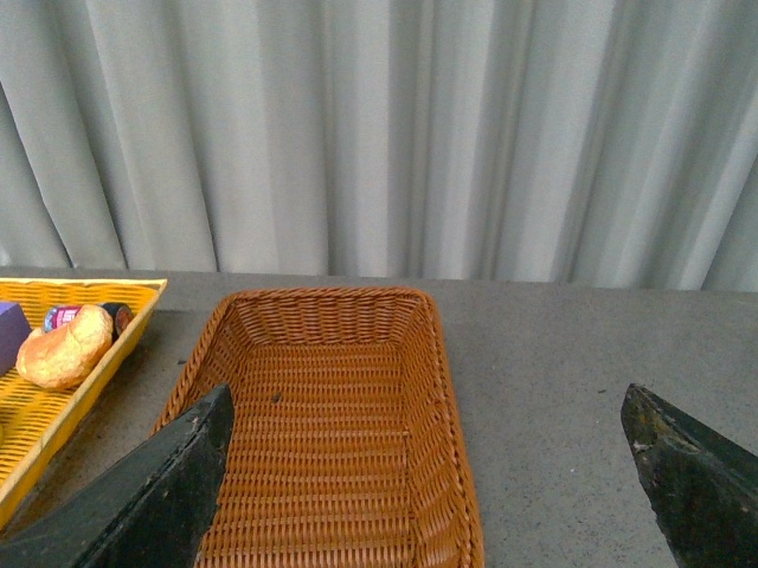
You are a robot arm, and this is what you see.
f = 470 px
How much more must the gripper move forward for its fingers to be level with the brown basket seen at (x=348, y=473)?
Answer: 190 mm.
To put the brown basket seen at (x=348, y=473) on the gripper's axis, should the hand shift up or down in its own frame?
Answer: Down.
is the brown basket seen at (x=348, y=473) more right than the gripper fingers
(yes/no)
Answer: No.
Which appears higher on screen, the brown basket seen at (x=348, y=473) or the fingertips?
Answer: The fingertips.
